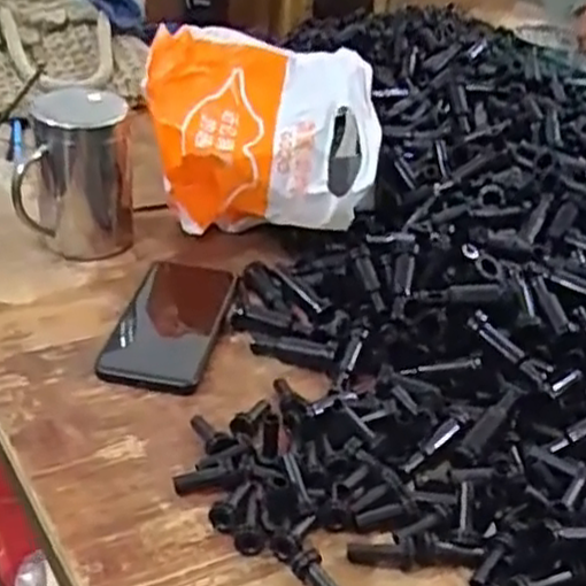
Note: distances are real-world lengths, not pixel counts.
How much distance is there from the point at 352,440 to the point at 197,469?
101 mm

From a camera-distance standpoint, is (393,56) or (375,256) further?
(393,56)

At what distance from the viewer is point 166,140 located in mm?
700

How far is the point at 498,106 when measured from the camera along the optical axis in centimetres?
92.9

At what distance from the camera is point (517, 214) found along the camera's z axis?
28.67 inches

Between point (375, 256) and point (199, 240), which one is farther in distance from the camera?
point (199, 240)

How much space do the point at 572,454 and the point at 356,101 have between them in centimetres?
34.0

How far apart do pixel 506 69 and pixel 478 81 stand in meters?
0.043

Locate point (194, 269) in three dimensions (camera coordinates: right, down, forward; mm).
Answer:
(-85, -19, 728)

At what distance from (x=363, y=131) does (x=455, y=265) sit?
0.457 ft

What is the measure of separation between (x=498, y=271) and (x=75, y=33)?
2.164 feet

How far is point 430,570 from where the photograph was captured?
464 millimetres

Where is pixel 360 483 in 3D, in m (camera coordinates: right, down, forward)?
(0.041, 0.116, 0.504)

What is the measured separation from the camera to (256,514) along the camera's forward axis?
0.480m

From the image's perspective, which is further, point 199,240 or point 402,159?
point 402,159

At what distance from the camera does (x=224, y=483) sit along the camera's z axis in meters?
0.499

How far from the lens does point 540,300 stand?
2.039ft

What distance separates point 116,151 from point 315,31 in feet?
1.944

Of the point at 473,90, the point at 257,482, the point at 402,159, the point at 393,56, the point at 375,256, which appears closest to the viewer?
the point at 257,482

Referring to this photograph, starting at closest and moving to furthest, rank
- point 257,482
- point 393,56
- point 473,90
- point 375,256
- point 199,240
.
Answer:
1. point 257,482
2. point 375,256
3. point 199,240
4. point 473,90
5. point 393,56

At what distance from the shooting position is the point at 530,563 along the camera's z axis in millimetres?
462

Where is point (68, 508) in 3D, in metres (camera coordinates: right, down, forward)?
(-0.134, 0.128, 0.483)

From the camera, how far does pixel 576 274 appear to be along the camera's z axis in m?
0.657
